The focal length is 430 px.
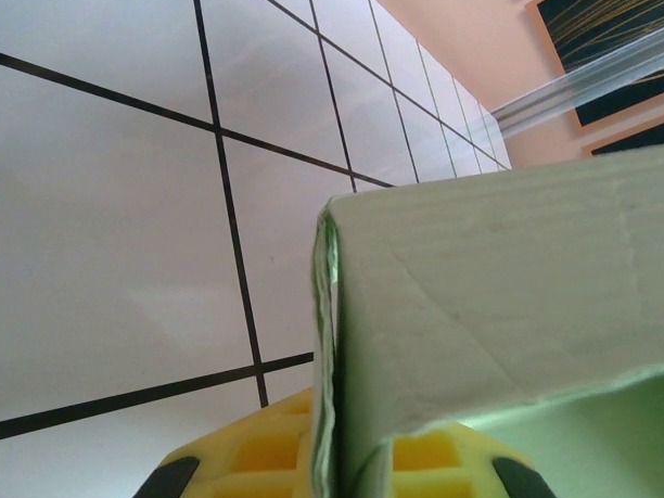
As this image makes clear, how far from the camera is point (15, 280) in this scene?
0.356 feet

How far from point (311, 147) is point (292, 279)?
83 mm

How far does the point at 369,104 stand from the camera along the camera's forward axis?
31.4 cm

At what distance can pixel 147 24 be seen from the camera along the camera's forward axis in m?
0.169

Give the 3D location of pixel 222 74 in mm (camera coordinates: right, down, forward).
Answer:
(-50, -79, 196)

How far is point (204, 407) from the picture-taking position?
13.9 cm

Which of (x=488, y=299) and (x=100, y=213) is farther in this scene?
(x=100, y=213)

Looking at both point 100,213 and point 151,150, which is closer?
point 100,213

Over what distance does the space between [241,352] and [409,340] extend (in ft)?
0.360

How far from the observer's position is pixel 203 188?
0.167m

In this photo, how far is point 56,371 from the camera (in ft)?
0.359

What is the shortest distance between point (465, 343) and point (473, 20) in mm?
537

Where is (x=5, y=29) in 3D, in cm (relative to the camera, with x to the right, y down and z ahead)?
(-9.5, -6.4, 12.5)

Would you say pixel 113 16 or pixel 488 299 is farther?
pixel 113 16

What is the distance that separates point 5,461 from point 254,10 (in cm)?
22.5

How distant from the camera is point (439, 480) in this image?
0.058 metres

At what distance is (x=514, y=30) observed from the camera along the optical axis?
53.5 centimetres
